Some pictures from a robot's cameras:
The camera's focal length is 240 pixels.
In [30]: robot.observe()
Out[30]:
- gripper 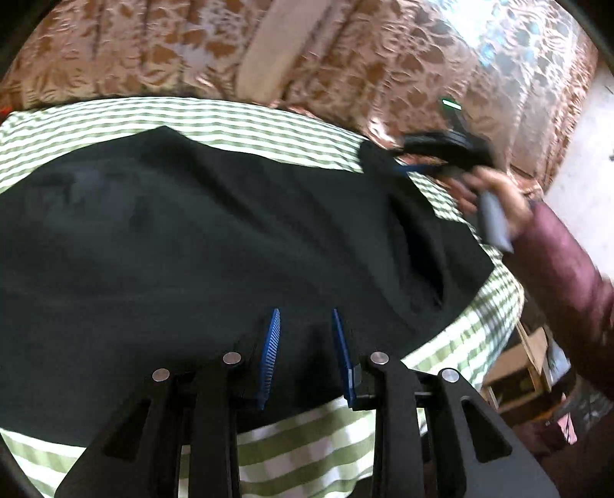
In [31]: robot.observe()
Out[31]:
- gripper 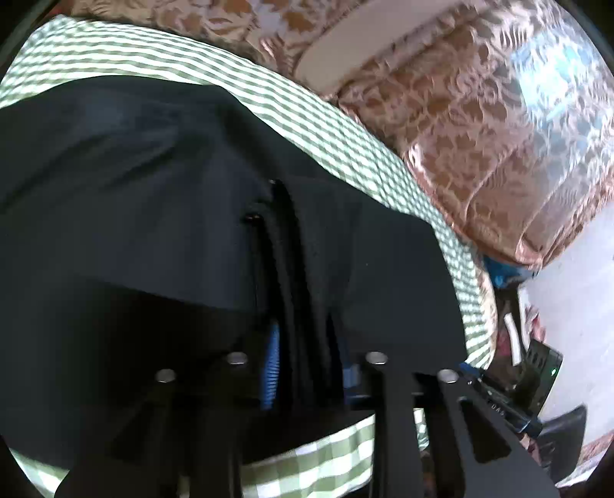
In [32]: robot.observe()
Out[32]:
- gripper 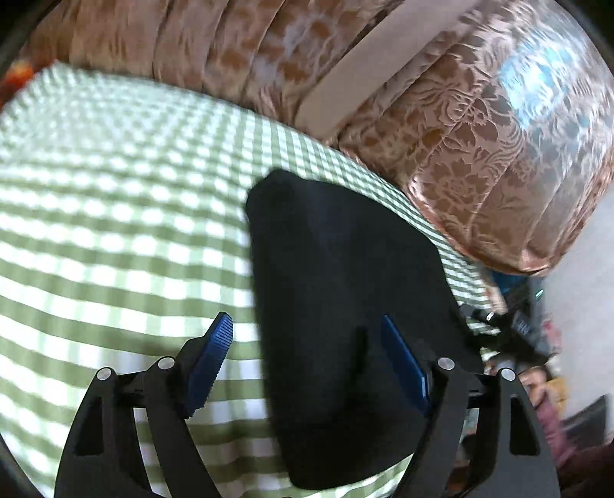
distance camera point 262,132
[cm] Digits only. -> 33.1
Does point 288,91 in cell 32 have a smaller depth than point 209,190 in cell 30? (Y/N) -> N
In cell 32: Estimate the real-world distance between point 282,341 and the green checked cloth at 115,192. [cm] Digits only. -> 18.2
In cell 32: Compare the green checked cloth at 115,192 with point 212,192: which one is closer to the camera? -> green checked cloth at 115,192
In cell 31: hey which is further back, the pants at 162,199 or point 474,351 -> point 474,351
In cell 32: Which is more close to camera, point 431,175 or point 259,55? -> point 259,55
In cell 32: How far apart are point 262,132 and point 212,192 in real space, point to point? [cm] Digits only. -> 18.2
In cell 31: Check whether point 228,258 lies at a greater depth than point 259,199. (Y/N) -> N
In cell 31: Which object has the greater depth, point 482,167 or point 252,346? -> point 482,167
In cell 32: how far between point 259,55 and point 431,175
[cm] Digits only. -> 46.3
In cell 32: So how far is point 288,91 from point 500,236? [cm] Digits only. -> 64.5
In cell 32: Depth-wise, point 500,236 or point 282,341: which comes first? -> point 282,341
